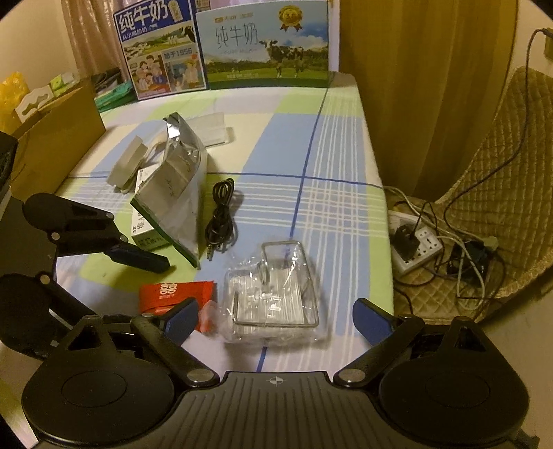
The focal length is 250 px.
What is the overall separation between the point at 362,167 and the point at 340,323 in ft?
0.64

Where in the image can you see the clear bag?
(273, 294)

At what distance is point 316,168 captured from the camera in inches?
11.76

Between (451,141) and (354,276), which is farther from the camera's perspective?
(451,141)

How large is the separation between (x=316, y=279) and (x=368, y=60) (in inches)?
23.45

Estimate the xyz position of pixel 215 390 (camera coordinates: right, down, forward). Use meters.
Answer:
(-0.014, 0.035, 0.052)

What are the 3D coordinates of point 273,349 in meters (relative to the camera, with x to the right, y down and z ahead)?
(-0.002, 0.079, 0.172)

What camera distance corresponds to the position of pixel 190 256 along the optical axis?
0.697 ft

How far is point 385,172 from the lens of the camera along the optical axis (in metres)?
0.76

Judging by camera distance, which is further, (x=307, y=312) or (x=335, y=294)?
(x=335, y=294)

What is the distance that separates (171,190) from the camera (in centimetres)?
20.0

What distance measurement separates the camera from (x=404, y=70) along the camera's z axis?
0.50 meters

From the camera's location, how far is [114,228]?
7.42 inches

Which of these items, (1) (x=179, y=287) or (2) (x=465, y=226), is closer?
(1) (x=179, y=287)

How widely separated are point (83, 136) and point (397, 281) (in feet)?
2.49

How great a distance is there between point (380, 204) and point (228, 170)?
18.5 centimetres

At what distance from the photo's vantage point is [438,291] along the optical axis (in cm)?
51.2

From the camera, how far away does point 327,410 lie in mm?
46
